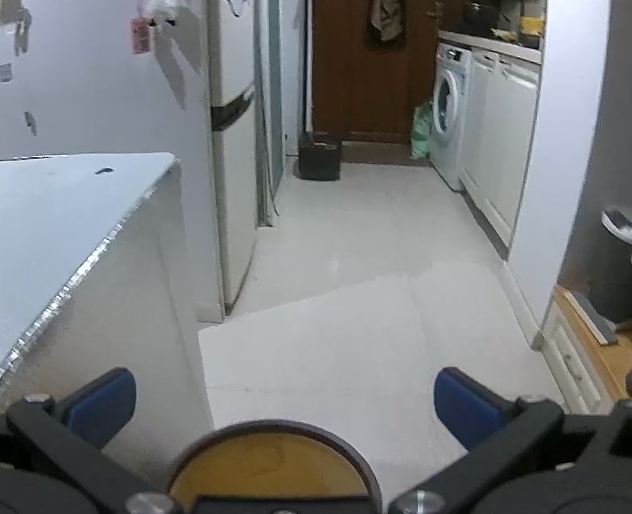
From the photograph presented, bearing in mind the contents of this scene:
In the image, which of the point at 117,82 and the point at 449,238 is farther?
the point at 449,238

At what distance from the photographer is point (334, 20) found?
286.5 centimetres

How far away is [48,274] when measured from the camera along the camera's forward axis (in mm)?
383

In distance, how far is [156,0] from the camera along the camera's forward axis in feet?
3.242

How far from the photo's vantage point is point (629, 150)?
1065 mm

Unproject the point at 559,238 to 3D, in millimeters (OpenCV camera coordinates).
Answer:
(767, -58, 1313)

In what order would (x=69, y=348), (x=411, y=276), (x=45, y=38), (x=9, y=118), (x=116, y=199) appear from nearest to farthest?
(x=69, y=348), (x=116, y=199), (x=45, y=38), (x=9, y=118), (x=411, y=276)

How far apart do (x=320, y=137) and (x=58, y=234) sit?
2456 millimetres

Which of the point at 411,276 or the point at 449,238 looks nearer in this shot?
the point at 411,276

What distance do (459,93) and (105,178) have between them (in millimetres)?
2227

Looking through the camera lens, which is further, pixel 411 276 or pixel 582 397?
pixel 411 276

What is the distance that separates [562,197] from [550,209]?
0.098 metres

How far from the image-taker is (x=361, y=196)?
2507 mm

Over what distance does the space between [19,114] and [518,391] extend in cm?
175.9

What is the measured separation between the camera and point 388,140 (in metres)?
3.265

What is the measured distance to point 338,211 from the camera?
2324 millimetres

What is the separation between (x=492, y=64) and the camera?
6.191 feet

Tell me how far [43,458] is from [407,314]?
1.588m

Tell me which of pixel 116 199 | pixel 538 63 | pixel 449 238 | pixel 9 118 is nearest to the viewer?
pixel 116 199

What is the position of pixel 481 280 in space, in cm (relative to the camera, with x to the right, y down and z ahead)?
(67.2, 9.5, 179.2)

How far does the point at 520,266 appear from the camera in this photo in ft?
5.307

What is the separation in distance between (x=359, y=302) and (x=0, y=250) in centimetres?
134.7

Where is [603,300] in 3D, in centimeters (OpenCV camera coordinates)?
(83.5, 12.4, 115.0)
